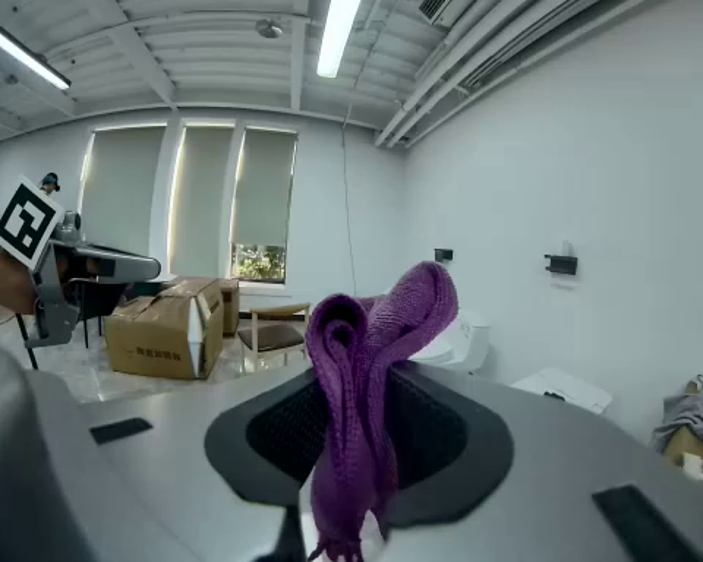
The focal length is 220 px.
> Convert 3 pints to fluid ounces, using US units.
Three US pints is 48 US fluid ounces.
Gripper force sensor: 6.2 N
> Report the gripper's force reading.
The gripper force sensor reads 6.2 N.
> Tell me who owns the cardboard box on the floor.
Can't tell from the photo.
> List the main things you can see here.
In view are a purple cloth, cardboard boxes, a chair, three tall windows with shades, ceiling lights, exposed pipes and a black-and-white square marker.
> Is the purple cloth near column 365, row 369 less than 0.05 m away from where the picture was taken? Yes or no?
No.
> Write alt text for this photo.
A bunched purple cloth is held up close to the camera in a white room with tall windows and cardboard boxes.
